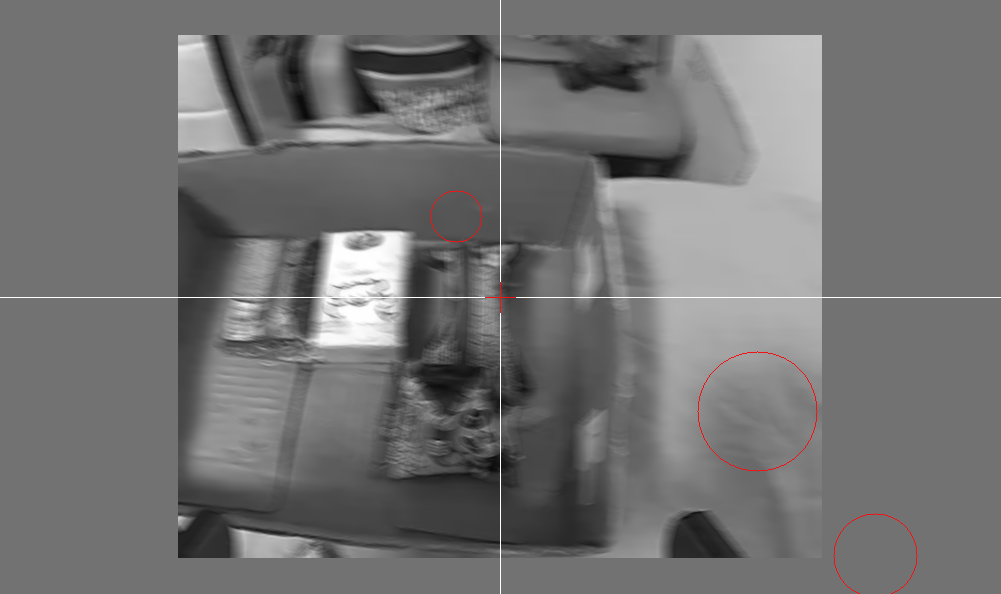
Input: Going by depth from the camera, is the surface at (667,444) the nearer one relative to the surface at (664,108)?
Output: Yep.
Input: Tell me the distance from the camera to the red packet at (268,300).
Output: The depth is 35.1 centimeters.
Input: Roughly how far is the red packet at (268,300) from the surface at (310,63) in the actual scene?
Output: approx 79.9 centimeters
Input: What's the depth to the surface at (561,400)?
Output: I'd say 35.9 centimeters.
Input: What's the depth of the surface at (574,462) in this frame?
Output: Its depth is about 32.1 centimeters.
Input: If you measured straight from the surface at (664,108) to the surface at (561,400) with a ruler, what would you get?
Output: Close to 81.5 centimeters.
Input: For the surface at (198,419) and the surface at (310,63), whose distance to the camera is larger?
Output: the surface at (310,63)
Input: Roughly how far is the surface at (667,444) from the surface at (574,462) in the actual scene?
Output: Approximately 7.4 centimeters.
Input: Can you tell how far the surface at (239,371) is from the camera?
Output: Around 35.6 centimeters.
